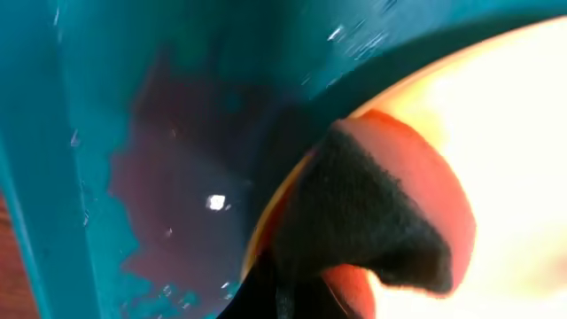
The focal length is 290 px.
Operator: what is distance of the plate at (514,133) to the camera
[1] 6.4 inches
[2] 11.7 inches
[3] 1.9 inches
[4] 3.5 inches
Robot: 4
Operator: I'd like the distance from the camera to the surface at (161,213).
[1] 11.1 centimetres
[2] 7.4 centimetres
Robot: 1
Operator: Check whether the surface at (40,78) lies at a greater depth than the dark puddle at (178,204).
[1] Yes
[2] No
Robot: 2
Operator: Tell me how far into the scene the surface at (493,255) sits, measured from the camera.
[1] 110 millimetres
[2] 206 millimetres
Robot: 1
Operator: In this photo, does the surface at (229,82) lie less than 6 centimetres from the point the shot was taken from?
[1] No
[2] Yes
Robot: 1
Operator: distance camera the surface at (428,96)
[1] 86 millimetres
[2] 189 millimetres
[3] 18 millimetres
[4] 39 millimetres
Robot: 1
